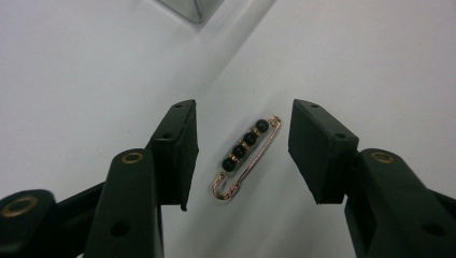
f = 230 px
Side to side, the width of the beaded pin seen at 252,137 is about 0.016 metres.
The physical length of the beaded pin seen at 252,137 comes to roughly 0.055 metres.
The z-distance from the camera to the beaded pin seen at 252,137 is 0.129 metres.
